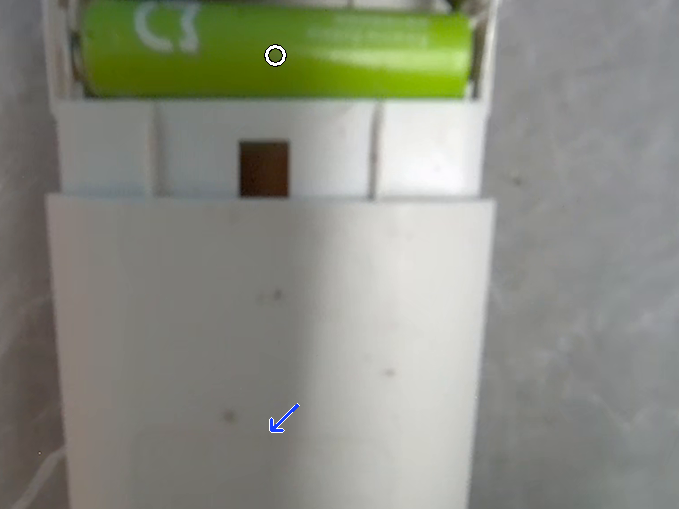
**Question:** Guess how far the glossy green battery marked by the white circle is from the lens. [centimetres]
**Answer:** ~6.7 centimeters

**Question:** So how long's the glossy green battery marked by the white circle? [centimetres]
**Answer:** ~4.5 centimeters

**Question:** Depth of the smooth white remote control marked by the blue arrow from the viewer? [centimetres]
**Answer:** ~7.2 centimeters

